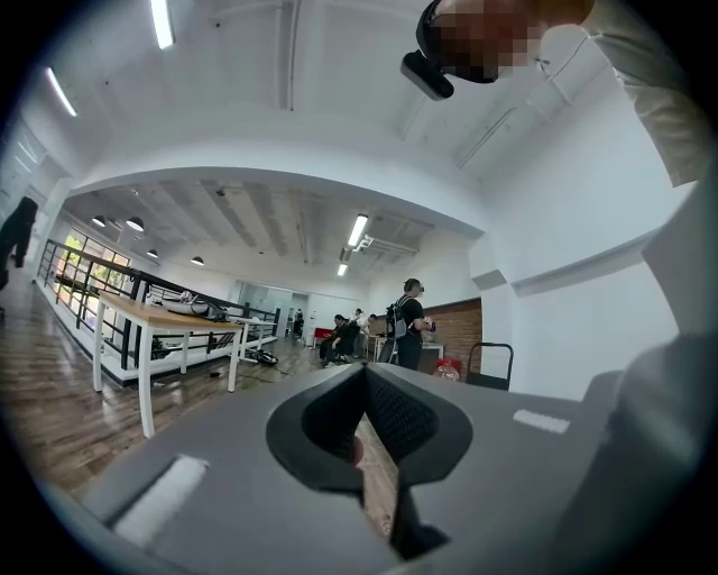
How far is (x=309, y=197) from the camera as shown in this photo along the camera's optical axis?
1187.9 centimetres

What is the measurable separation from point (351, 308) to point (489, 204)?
64.249 feet

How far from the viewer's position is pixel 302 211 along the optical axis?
44.699ft

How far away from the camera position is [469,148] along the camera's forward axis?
651.3 centimetres

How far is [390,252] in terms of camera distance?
16.006 metres

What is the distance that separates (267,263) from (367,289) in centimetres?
1431.0

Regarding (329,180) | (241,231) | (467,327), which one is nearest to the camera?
(329,180)

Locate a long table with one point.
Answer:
(154, 323)

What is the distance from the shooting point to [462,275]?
961.4 cm

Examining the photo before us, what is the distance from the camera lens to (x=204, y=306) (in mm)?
4939

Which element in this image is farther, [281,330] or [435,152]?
[281,330]

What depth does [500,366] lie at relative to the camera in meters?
5.979

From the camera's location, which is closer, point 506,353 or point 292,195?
point 506,353

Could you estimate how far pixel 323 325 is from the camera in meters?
22.172

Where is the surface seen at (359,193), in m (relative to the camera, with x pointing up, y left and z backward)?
(3.734, 0.147, -6.442)

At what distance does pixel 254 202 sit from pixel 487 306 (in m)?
18.505

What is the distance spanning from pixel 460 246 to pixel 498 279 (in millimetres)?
3874

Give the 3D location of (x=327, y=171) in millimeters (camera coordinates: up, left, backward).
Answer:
(4392, 1392, -5762)
